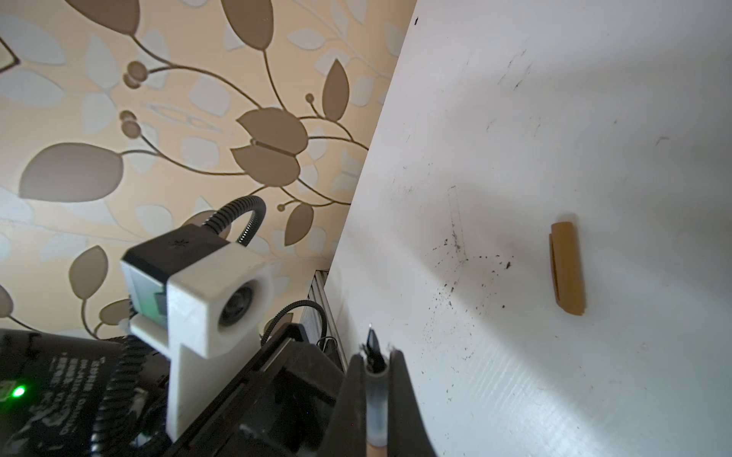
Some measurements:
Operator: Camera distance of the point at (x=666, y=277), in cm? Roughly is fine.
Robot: about 14 centimetres
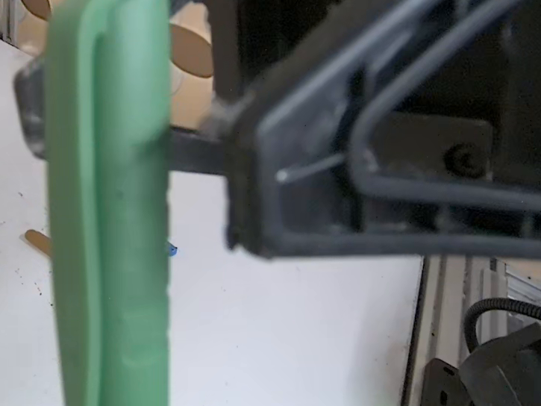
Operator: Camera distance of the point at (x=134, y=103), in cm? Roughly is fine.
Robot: about 5 centimetres
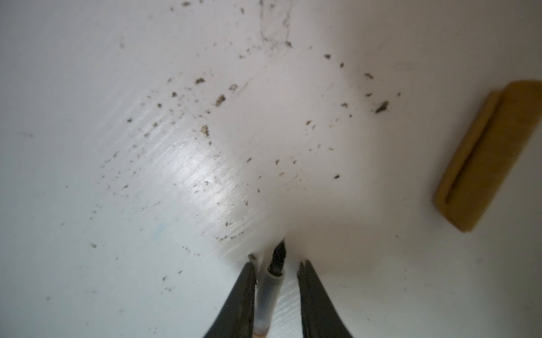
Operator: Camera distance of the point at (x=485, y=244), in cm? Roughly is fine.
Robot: about 9 centimetres
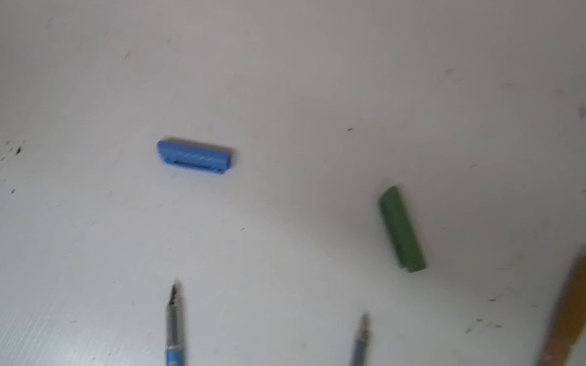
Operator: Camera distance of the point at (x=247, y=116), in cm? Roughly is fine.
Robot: about 27 centimetres
